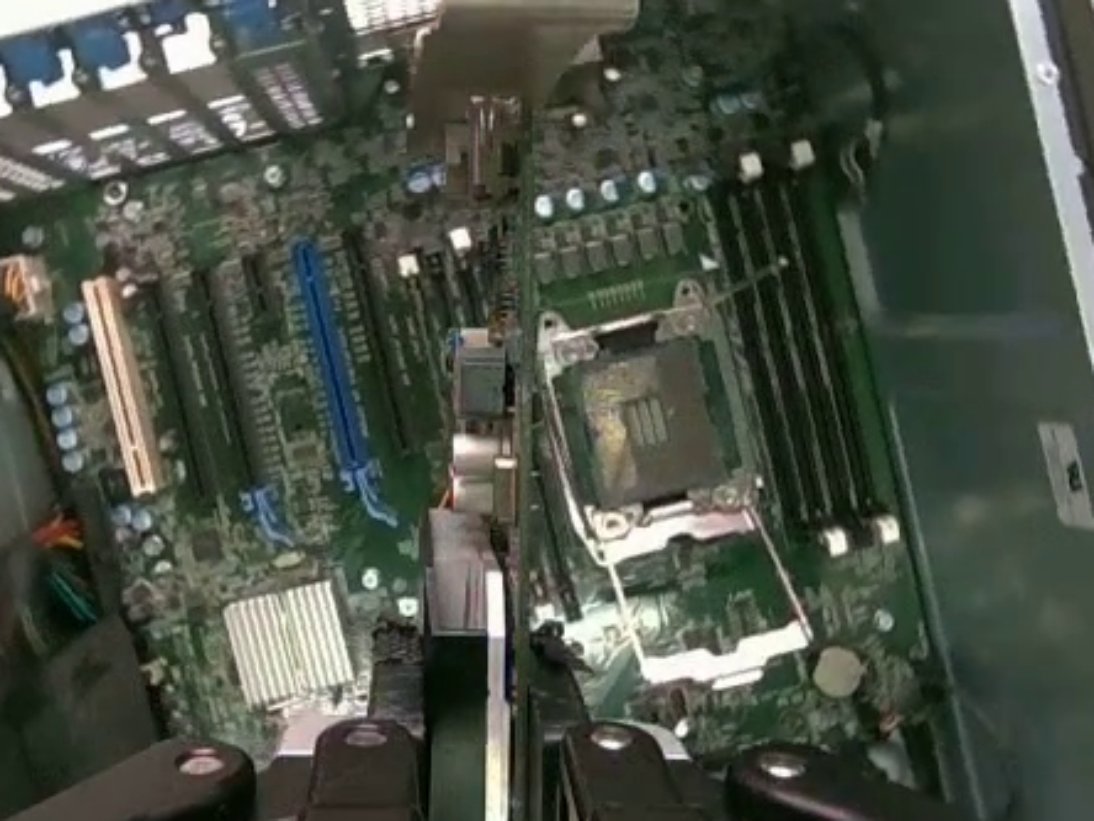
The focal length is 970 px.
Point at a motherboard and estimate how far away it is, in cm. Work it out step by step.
Position in the image: (247, 314)
Endpoints: (124, 570), (855, 324)
Apparent span = √((855 − 124)² + (570 − 324)²) = 771 px
Actual span ≈ 30.7 cm
Depth = focal length × actual span ÷ apparent span = 970 × 30.7 ÷ 771 = 38.6 cm
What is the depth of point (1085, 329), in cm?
23.5
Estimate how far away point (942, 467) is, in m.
0.345
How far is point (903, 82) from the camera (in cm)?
30.6
